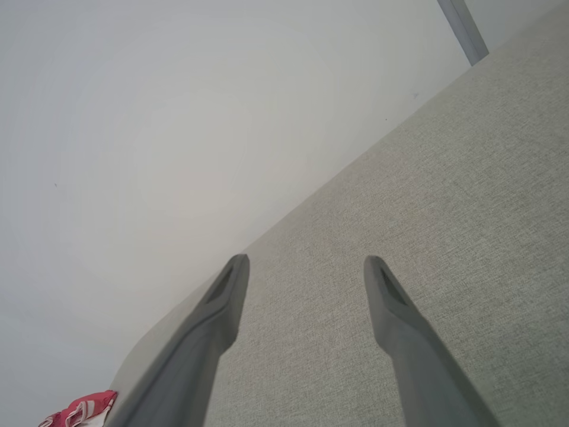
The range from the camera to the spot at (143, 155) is 59 centimeters.
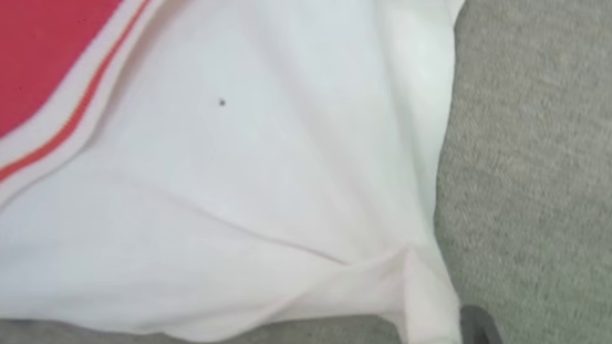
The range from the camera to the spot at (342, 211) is 12 centimeters.
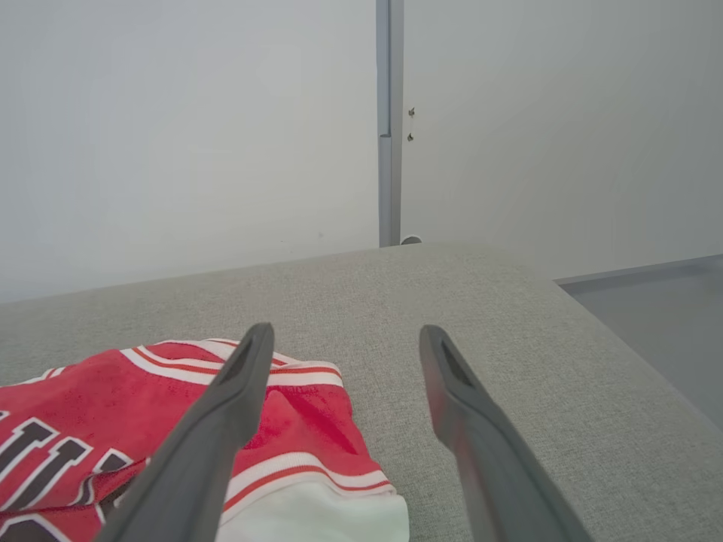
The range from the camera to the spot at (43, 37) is 38 centimeters.
